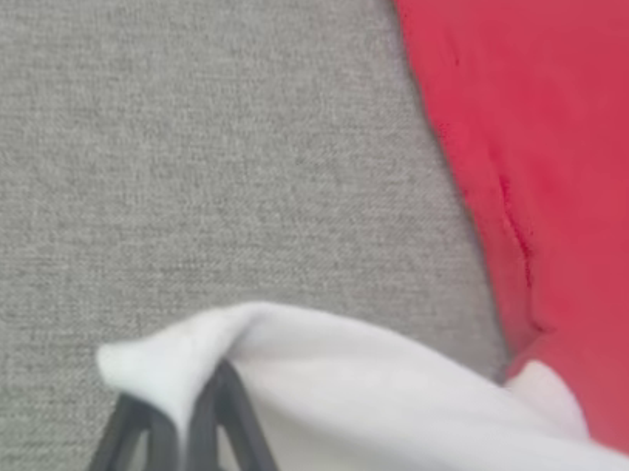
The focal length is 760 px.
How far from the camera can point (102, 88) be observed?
18.7cm

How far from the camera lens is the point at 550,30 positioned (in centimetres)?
23.9

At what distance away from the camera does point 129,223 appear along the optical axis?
160mm

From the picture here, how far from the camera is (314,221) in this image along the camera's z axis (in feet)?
0.561

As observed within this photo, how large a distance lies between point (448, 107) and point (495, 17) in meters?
0.049

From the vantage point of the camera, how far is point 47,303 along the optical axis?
142mm

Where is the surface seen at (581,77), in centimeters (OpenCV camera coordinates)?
(7.2, -4.3, 22.5)

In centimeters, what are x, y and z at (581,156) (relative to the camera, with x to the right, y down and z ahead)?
(6.6, -1.9, 20.3)

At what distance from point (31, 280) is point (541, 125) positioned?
134mm

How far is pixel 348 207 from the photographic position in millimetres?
176

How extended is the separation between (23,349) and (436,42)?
14.5 centimetres

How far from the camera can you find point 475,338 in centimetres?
15.8

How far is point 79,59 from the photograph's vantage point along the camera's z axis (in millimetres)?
194

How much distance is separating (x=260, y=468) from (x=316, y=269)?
8.3 cm

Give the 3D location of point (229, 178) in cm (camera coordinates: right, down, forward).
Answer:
(-2.0, -1.3, 17.5)

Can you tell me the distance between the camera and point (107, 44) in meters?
0.200

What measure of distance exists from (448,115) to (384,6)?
0.053 metres
